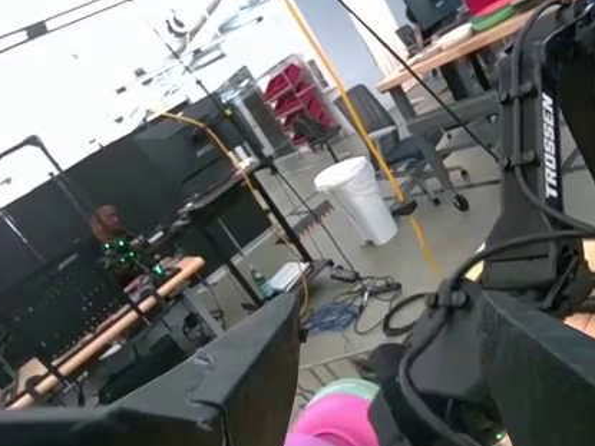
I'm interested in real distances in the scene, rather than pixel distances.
Question: how far is it the point at (177,205) to the point at (274,353)
No need to be exact. Tell me briefly.
Answer: Close to 10 ft.

Question: whats closer to the camera the point at (387,413) or the point at (374,284)
Tell me briefly.
Answer: The point at (387,413) is the nearer one.

Question: camera to the point at (452,7) distance pls
No need to be exact. Tell me briefly.
Answer: It's 14 ft away.

Question: how far past the point at (52,445) is the point at (101,231), depth-wise
No need to be exact. Tell me briefly.
Answer: Depth difference is 9 ft.

Question: camera to the point at (177,205) distance pls
No need to be exact. Tell me briefly.
Answer: Roughly 10 ft.

Question: Calculate the distance from the point at (452,7) to the point at (52,445). No need to be exact. Tell me briefly.
Answer: They're about 16 ft apart.

Question: I'm checking: the point at (274,353) further than 0.5 ft from the camera? Answer yes or no.
Answer: no

